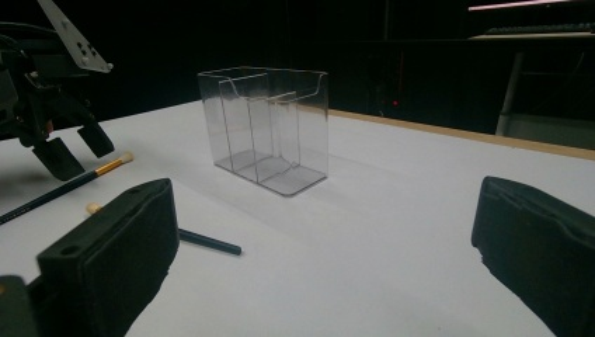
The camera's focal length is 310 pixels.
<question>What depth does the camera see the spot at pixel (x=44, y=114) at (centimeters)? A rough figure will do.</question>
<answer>approx. 29 centimeters</answer>
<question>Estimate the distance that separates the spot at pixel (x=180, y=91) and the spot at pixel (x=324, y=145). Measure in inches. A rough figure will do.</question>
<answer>approx. 41 inches</answer>
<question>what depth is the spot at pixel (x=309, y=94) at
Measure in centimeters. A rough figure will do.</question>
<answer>approx. 26 centimeters</answer>
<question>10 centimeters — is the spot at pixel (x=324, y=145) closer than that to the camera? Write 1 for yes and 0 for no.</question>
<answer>0</answer>
